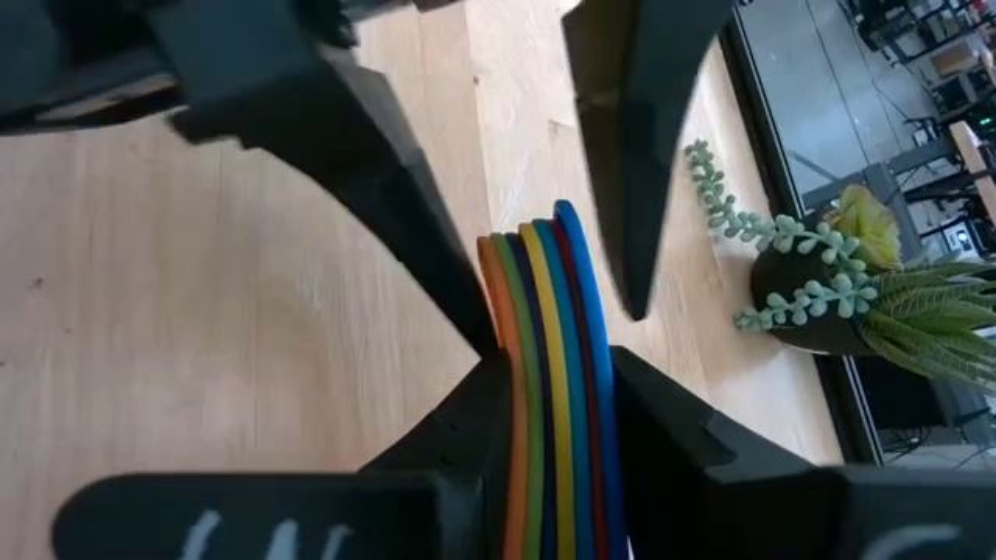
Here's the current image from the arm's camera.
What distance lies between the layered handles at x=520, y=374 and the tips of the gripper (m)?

roughly 0.017 m

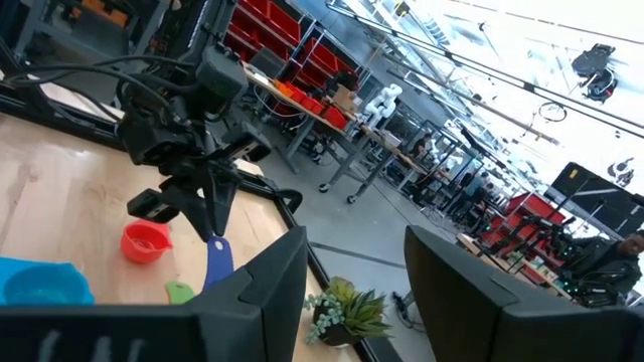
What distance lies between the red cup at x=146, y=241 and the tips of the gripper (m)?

roughly 0.426 m

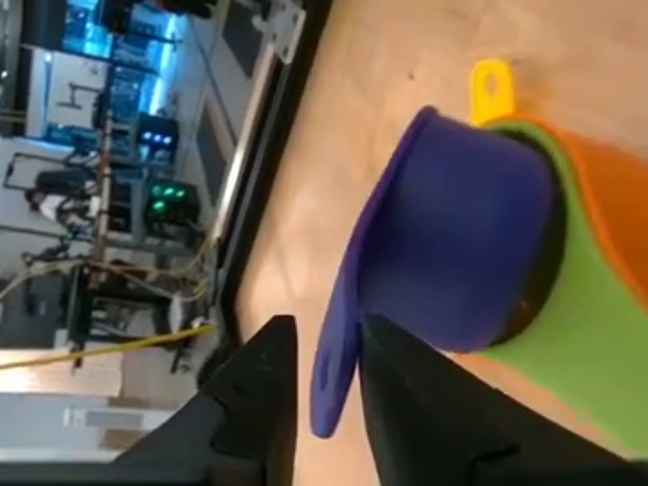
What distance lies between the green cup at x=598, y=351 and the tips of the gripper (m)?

roughly 0.087 m

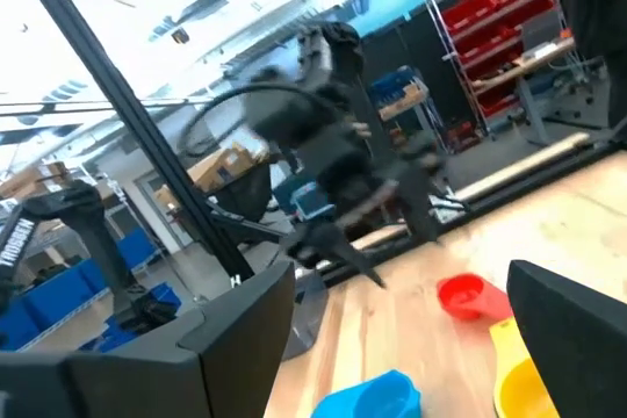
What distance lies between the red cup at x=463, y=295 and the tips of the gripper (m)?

roughly 0.376 m

